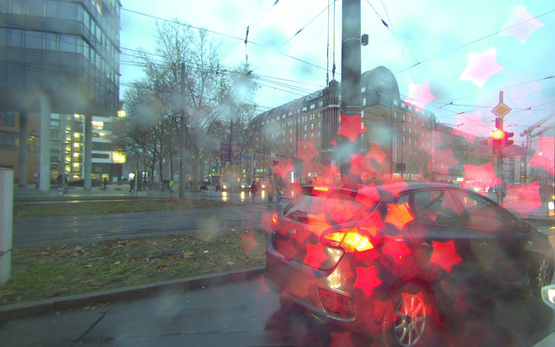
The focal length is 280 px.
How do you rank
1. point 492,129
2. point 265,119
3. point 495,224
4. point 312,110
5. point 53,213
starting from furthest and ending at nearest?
point 492,129
point 265,119
point 53,213
point 312,110
point 495,224

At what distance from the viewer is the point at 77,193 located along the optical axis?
2580 centimetres

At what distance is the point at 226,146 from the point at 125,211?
26.0 metres

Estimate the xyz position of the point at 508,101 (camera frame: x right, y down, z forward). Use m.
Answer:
(7.95, -2.48, 9.90)

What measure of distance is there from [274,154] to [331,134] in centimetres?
1525

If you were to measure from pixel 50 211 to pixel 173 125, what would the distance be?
2527 centimetres

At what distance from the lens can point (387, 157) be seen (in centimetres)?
6928

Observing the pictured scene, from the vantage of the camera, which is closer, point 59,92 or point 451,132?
point 451,132

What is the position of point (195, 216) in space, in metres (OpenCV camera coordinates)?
(-3.42, 1.60, 11.56)

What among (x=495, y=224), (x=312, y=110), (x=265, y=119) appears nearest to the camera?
(x=495, y=224)

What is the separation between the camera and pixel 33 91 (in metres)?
29.5

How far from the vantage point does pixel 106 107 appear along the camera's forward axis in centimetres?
3602

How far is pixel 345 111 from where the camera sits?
20.5ft

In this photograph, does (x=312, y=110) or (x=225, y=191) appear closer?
(x=312, y=110)

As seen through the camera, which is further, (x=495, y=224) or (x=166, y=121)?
(x=166, y=121)

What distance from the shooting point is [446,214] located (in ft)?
9.65

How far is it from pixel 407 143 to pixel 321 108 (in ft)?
254

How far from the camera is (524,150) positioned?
31.9 ft

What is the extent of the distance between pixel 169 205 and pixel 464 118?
48.0 ft

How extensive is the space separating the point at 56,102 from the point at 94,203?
25.9m

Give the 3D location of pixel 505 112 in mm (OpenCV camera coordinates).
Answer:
(7892, -2114, 9929)

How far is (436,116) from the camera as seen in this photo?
11.0 metres

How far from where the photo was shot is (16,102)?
3405 cm
